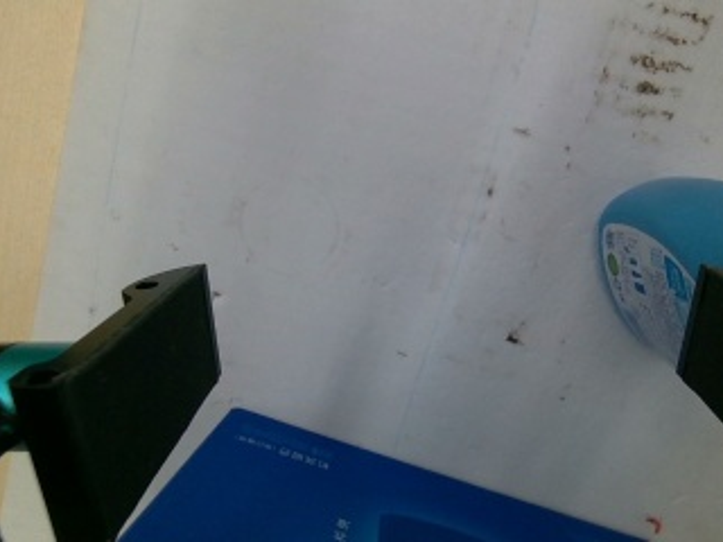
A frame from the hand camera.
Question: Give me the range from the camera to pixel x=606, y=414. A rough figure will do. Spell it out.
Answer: twenty-five centimetres

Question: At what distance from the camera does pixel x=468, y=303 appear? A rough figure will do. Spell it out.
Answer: twenty-five centimetres

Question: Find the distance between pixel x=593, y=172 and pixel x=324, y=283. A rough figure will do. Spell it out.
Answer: fourteen centimetres

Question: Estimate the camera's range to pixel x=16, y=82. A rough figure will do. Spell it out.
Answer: twenty-six centimetres

